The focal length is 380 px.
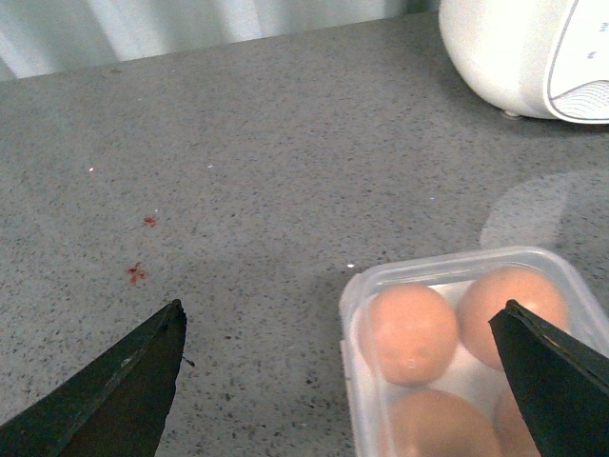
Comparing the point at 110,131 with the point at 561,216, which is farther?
the point at 110,131

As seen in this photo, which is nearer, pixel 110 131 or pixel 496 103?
pixel 496 103

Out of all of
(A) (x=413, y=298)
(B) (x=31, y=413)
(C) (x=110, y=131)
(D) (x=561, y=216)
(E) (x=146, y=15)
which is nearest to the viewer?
(B) (x=31, y=413)

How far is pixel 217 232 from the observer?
27.2cm

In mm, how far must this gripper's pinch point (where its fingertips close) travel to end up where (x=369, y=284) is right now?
65

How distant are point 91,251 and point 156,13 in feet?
1.065

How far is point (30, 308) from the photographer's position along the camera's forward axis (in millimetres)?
249

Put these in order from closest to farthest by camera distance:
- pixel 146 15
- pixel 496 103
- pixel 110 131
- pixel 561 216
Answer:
pixel 561 216
pixel 496 103
pixel 110 131
pixel 146 15

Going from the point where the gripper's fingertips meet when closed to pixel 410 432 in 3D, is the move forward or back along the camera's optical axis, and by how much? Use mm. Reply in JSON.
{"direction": "forward", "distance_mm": 25}

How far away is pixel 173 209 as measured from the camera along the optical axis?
0.962 feet

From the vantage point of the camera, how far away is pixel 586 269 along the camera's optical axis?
8.58 inches

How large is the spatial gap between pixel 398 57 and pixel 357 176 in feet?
0.626

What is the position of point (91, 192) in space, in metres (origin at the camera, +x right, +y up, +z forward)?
(-0.180, 0.035, 0.320)

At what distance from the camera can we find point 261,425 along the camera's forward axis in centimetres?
18.6

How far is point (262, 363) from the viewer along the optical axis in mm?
205

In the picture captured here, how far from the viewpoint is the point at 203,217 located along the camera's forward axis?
28.4cm

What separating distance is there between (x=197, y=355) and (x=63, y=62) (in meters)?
0.467

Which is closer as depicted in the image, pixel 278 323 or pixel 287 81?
pixel 278 323

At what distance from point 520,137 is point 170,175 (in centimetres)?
28.6

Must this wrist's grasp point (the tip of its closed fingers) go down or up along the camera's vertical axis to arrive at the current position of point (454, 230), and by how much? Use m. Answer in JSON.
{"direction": "up", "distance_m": 0.024}

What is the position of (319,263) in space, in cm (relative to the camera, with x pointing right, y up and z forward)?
(1.0, -1.8, 24.3)

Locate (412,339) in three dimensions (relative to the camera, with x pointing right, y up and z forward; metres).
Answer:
(0.041, -0.040, 0.145)

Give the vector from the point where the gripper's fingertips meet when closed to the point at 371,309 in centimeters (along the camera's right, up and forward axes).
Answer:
(1.9, -1.0, 5.6)

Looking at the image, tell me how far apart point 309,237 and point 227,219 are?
64mm

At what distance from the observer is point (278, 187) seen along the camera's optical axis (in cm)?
29.4

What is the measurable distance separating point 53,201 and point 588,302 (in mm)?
369

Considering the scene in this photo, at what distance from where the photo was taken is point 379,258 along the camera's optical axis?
0.240 meters
